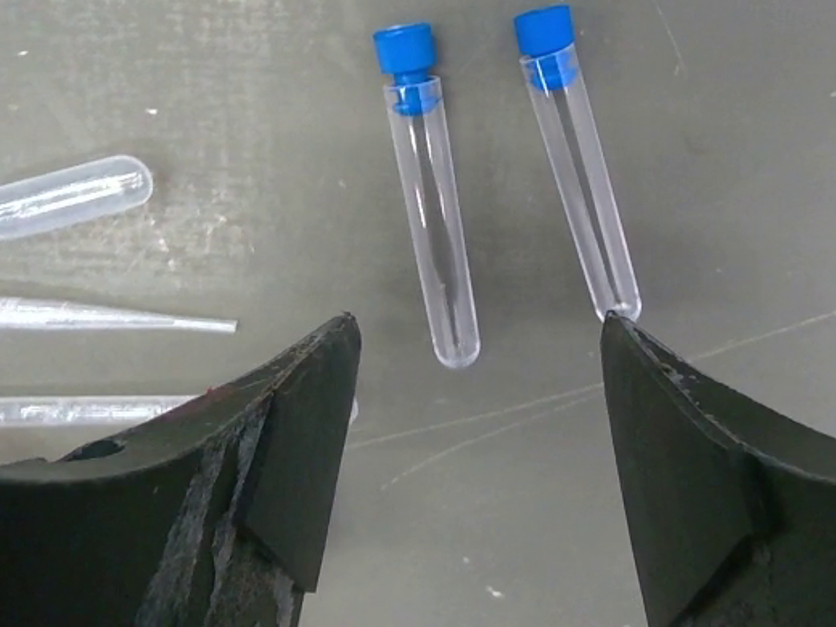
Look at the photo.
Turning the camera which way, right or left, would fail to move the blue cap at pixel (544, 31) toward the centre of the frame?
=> left
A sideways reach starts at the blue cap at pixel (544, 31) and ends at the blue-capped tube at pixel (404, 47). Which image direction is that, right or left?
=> left
